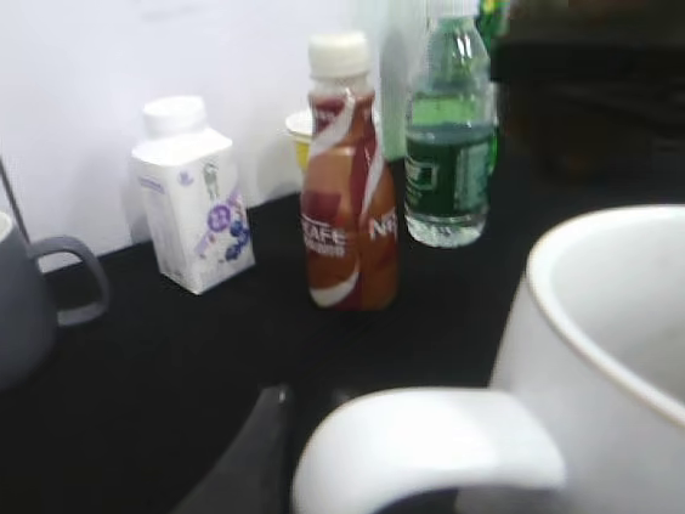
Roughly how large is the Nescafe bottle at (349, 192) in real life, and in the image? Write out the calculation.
Actual size ≈ 15.5 cm
Opposite edges: (349, 33), (349, 309)
Apparent size = 309 - 33 = 276 px
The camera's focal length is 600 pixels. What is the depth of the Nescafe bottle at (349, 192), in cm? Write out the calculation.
Depth = focal length · actual size / apparent size = 600 · 15.5 / 276 = 33.7 cm
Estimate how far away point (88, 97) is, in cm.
43.6
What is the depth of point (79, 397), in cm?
32.5
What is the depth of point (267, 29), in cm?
49.4
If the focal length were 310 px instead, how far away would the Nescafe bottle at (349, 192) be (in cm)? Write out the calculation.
Depth = focal length · actual size / apparent size = 310 · 15.5 / 276 = 17.4 cm
